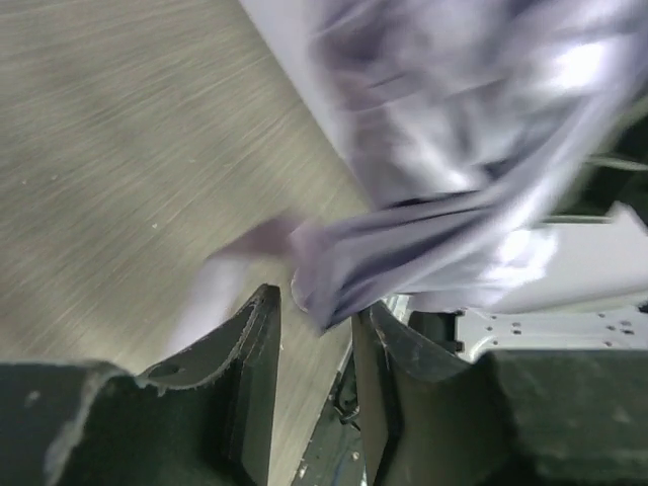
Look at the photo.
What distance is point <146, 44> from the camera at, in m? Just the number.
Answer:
0.437
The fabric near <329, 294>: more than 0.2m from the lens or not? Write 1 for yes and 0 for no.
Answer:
0
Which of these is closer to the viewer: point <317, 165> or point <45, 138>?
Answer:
point <45, 138>
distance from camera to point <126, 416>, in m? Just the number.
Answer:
0.041
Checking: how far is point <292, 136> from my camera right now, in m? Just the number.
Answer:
0.601
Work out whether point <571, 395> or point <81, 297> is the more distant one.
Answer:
point <81, 297>
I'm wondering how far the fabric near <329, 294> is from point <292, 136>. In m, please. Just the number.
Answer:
0.510
